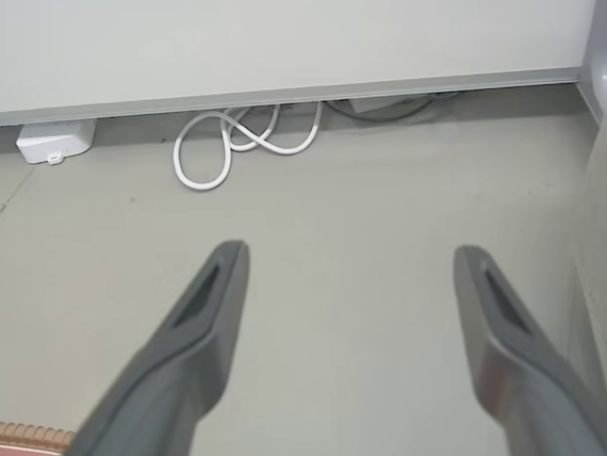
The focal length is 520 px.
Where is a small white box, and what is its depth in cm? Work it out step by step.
Pixel: (53, 142)
Edges: (18, 147), (92, 138)
Size in pixels = sqrt((92 - 18)^2 + (147 - 138)^2) = 75 px
Actual size ≈ 9.8 cm
Depth = focal length * actual size / size in pixels = 520 * 9.8 / 75 = 67.9 cm
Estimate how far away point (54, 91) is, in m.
0.65
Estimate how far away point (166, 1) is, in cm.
56.2
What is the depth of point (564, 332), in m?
0.47
